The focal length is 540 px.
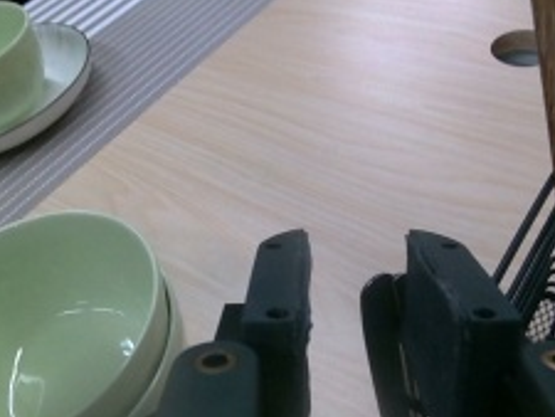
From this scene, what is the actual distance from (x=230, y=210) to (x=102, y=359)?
12.9 cm

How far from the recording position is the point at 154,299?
0.216 metres

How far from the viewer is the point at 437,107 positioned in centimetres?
38.5

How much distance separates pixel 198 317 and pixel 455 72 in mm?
264

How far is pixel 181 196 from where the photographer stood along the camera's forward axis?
0.381 m

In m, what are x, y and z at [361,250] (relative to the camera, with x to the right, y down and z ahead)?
(0.050, 0.025, 0.315)

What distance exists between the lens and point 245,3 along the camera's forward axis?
54.5cm

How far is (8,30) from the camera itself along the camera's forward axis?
48.8cm

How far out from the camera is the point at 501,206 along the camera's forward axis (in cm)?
31.4

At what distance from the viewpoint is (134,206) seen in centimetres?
38.4

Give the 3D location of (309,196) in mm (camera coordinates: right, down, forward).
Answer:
(22, -8, 354)

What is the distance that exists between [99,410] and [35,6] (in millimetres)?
588

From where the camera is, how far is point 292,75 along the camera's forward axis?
0.448m

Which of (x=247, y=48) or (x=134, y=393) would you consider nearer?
(x=134, y=393)

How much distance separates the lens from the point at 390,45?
0.447m

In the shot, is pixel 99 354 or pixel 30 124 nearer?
pixel 99 354

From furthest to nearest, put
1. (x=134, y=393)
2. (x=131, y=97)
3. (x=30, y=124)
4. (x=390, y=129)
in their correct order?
(x=131, y=97), (x=30, y=124), (x=390, y=129), (x=134, y=393)

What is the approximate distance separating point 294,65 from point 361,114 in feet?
0.300

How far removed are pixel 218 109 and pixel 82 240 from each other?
7.92 inches

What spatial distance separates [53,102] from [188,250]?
0.188 meters

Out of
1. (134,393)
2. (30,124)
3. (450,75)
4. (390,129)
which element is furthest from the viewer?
(30,124)

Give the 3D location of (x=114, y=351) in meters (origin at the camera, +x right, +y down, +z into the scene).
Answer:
(-0.083, 0.073, 0.274)

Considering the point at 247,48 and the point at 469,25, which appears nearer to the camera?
the point at 469,25
